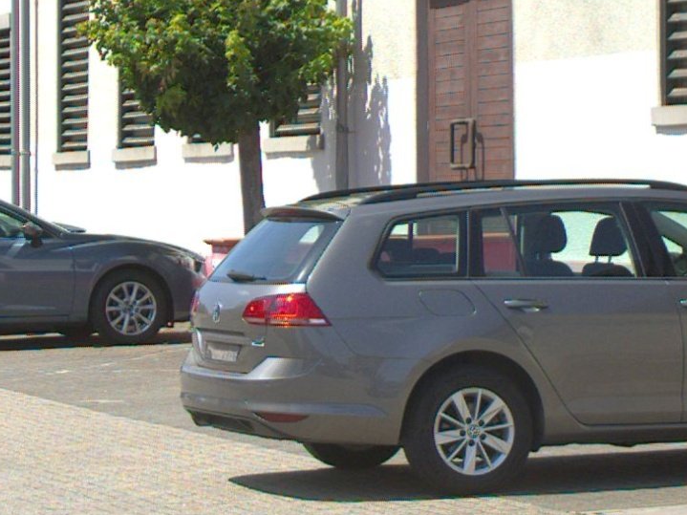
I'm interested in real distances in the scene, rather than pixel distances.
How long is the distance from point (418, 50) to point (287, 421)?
12.5m

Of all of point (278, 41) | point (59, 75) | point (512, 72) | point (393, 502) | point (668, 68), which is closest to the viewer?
point (393, 502)

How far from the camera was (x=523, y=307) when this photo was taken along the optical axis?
15.7 metres

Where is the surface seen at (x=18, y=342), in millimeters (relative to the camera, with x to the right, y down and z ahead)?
(-2878, 749, 28969)

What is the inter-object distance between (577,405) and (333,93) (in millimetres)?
13034

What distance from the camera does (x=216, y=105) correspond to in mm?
28110

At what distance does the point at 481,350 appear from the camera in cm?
1558

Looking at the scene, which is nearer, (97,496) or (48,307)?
(97,496)

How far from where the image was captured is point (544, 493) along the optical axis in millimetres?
15772

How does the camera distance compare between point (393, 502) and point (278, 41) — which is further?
point (278, 41)

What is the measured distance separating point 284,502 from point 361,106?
13.9 metres

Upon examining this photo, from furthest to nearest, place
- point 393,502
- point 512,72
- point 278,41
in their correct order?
point 278,41 → point 512,72 → point 393,502

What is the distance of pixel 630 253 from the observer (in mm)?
16206

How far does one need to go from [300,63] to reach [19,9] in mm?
12624

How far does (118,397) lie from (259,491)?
6.32 m

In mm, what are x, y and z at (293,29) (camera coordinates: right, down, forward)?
(-423, -1942, 28062)

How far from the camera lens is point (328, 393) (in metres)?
15.5

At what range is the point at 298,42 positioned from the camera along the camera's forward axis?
2821 centimetres

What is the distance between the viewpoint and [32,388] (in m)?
23.3

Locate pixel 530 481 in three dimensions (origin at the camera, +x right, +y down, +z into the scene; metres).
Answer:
(0.90, 1.07, 15.81)

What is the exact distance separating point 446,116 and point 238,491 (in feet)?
38.2

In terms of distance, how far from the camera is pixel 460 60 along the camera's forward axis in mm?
27367
